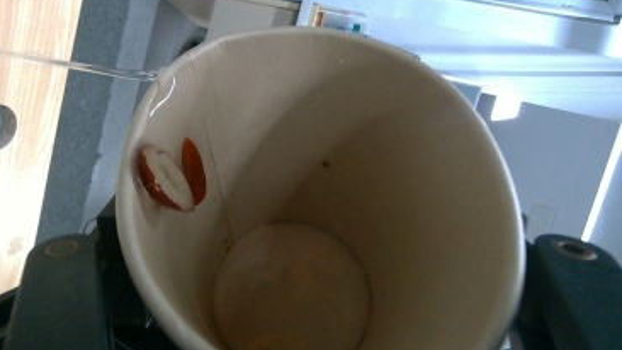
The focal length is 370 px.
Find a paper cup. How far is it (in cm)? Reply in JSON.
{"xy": [318, 194], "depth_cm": 14.5}
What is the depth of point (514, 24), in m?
1.26
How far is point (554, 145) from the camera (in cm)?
198.9
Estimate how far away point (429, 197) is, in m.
0.09
